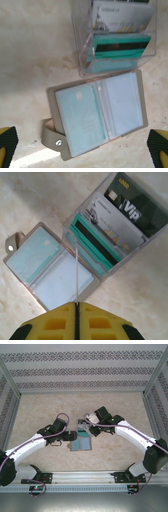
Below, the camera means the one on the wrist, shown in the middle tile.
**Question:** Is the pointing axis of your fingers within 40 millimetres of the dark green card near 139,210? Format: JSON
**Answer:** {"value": false}

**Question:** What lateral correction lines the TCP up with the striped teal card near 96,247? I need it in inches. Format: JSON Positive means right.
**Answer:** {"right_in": 1.1}

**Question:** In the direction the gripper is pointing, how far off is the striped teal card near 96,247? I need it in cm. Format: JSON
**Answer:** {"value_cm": 11.8}

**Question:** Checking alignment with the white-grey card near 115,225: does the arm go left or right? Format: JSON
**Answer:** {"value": "right"}

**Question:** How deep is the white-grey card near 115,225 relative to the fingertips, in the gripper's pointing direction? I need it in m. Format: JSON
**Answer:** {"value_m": 0.119}

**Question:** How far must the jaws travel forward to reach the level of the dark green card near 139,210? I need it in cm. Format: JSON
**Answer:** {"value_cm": 11.5}

